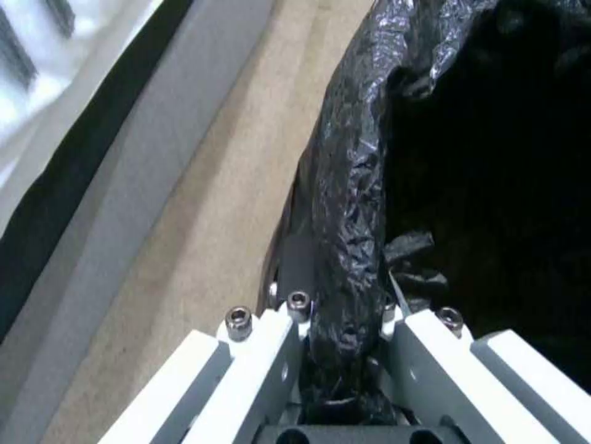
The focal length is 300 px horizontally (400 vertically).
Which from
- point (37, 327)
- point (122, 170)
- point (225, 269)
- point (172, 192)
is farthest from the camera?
point (172, 192)

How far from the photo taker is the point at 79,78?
0.31 metres

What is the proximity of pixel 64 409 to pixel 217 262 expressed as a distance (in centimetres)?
29.0

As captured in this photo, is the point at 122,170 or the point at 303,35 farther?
the point at 303,35

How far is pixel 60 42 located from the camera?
275 mm

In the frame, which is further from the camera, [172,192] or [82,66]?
[172,192]

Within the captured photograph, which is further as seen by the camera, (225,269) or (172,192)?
(172,192)

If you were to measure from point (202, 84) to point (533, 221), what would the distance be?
0.59 m

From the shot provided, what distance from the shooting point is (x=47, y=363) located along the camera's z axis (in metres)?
0.44

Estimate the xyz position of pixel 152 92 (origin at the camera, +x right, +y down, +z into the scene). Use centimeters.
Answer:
(-24.0, -16.4, 49.4)

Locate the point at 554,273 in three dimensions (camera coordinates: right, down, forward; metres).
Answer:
(0.167, 0.023, 0.195)

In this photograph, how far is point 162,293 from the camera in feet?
1.76

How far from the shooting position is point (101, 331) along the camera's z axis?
1.694 feet

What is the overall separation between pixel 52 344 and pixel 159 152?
27.7 centimetres

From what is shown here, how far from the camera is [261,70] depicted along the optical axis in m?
0.75

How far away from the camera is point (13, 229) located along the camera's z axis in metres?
0.30

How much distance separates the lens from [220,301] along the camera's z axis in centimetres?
51.8

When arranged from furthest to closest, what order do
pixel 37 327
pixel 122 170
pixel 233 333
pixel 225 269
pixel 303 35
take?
pixel 303 35 → pixel 225 269 → pixel 122 170 → pixel 37 327 → pixel 233 333

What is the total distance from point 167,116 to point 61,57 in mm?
264

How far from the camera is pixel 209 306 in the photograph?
51.6 centimetres

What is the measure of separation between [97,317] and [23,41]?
36.7 centimetres

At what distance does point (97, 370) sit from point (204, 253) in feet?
0.72

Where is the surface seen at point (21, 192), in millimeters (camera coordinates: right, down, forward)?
(-269, -25, 291)
